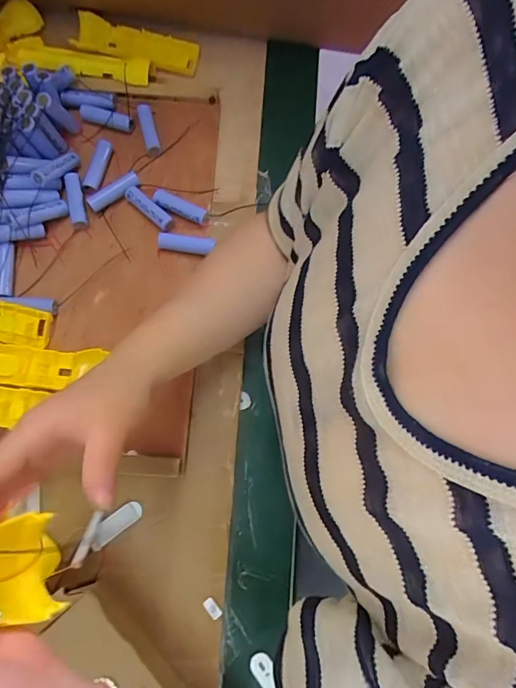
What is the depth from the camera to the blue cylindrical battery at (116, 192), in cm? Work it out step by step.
Edges: (89, 207), (138, 177)
Real size across the view ≈ 6.8 cm
Apparent size = √((138 - 89)² + (207 - 177)²) = 57 px
Focal length ≈ 420 px
Depth = focal length × real size / apparent size = 420 × 6.8 / 57 = 50.1 cm
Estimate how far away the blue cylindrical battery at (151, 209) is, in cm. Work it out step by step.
Edges: (127, 189), (170, 228)
Real size across the view ≈ 6.8 cm
Apparent size = √((170 - 127)² + (228 - 189)²) = 58 px
Depth = focal length × real size / apparent size = 420 × 6.8 / 58 = 49.2 cm
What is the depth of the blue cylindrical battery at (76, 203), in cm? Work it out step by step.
Edges: (70, 172), (80, 227)
Real size across the view ≈ 6.6 cm
Apparent size = √((80 - 70)² + (227 - 172)²) = 56 px
Depth = focal length × real size / apparent size = 420 × 6.6 / 56 = 49.5 cm
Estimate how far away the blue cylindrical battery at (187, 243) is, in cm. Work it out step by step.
Edges: (157, 240), (214, 247)
Real size across the view ≈ 6.6 cm
Apparent size = √((214 - 157)² + (247 - 240)²) = 57 px
Depth = focal length × real size / apparent size = 420 × 6.6 / 57 = 48.6 cm
